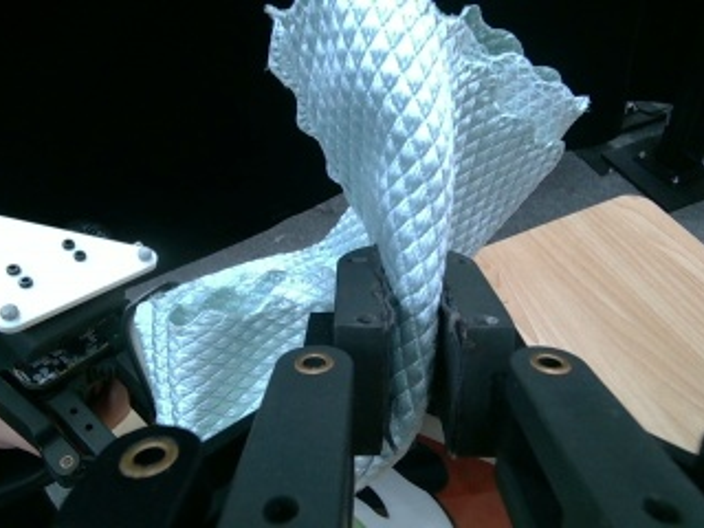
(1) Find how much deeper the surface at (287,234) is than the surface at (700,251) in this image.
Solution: Depth difference is 91.2cm.
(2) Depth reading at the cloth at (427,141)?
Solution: That's 8.1cm.
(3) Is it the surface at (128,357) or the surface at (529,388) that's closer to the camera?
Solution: I'd say the surface at (529,388).
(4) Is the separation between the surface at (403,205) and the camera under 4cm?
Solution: Nope.
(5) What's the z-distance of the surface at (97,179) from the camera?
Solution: It's roughly 109.5cm from the lens.
